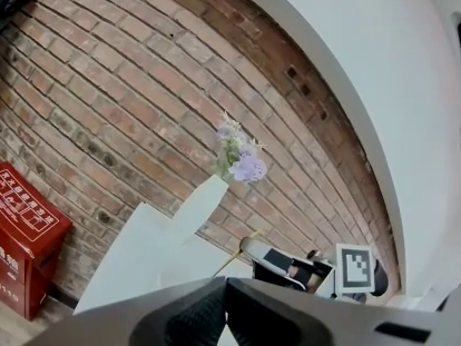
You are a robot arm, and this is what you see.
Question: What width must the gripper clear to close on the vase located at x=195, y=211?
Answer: 7.8 centimetres

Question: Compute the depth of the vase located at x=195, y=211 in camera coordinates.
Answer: 41.4 centimetres

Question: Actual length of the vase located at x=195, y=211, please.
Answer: 20.2 centimetres

